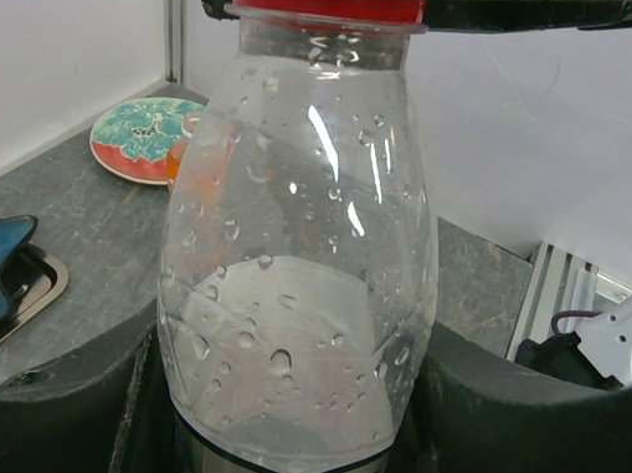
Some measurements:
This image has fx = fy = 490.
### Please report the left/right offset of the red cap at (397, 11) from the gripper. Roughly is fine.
Right: 2 cm.

